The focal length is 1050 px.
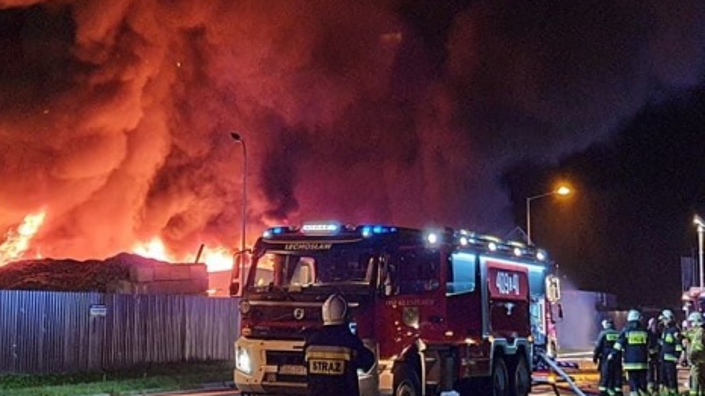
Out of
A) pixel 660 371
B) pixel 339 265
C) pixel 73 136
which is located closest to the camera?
pixel 339 265

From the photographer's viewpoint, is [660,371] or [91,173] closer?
[660,371]

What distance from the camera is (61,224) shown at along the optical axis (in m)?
41.8

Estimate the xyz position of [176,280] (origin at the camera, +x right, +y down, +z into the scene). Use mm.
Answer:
(-5878, 2732, 35049)

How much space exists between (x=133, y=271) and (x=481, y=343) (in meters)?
22.7

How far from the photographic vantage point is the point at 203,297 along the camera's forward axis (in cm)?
2863

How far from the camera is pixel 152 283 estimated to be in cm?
3468

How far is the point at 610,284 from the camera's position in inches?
2581

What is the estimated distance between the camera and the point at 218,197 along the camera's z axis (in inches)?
1679

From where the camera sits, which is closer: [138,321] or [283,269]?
[283,269]

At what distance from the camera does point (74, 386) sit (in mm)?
20302

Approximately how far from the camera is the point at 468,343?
13.8 meters

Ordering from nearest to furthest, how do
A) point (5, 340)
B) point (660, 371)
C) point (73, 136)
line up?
point (660, 371)
point (5, 340)
point (73, 136)

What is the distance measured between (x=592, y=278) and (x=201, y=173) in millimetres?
31413

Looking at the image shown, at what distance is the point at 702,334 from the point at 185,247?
2908cm

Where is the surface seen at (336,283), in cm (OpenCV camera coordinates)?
(-20, 102, 1274)

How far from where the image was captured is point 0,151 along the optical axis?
133 feet

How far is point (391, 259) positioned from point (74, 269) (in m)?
24.2

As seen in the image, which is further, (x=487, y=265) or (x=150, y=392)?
(x=150, y=392)

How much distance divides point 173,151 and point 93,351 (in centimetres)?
1932

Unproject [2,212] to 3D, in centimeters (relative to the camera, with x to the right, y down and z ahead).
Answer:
(-1391, 57, 4147)

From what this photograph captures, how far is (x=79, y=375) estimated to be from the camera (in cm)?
2258

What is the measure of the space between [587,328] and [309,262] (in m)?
33.2
